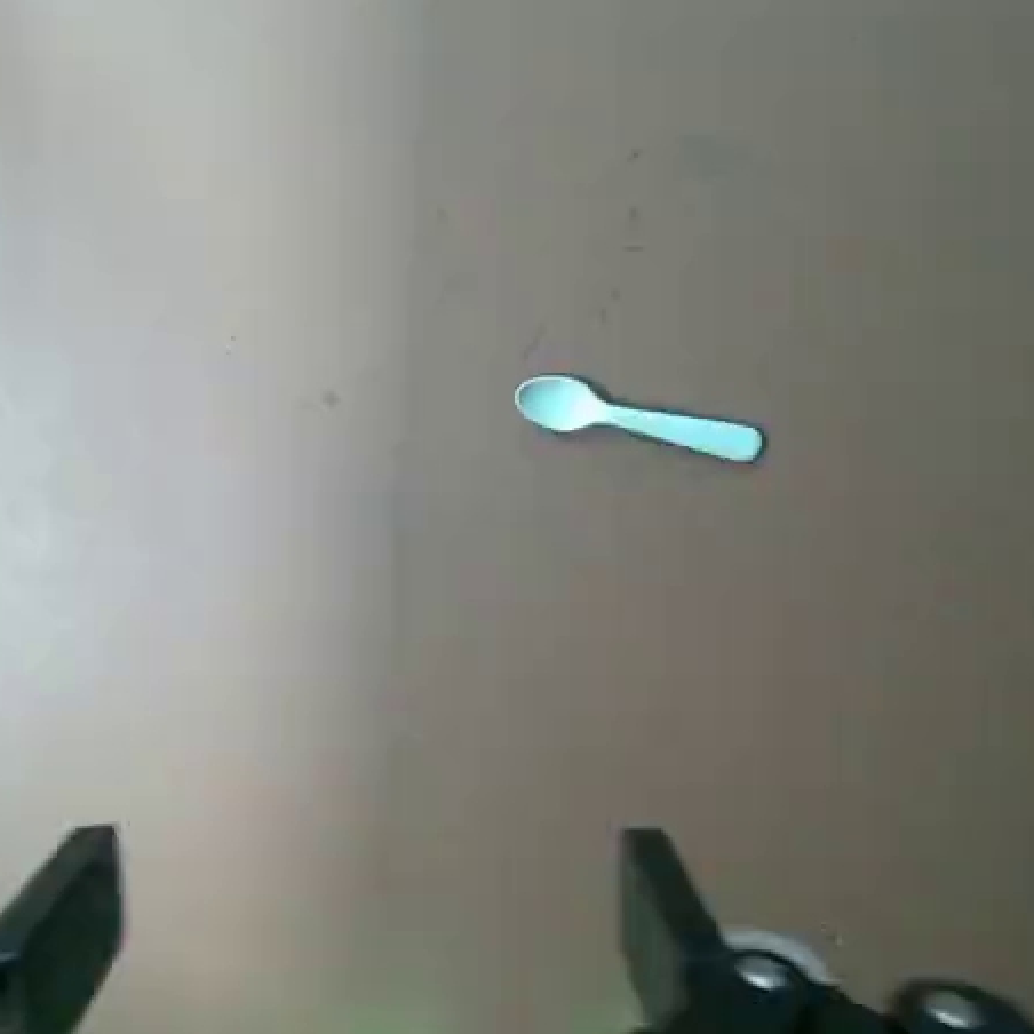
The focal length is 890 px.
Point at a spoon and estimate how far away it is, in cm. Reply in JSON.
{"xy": [563, 403], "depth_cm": 55.9}
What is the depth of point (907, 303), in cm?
53.1
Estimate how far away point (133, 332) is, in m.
0.572
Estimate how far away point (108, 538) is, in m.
0.602
